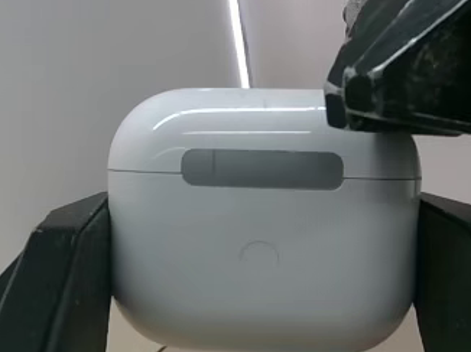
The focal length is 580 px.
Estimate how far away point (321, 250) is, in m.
0.086
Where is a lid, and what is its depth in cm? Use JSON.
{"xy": [181, 121], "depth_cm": 8.8}
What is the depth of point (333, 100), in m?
0.078
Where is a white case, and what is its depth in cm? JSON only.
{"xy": [265, 222], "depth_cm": 8.7}
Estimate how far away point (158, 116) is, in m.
0.089
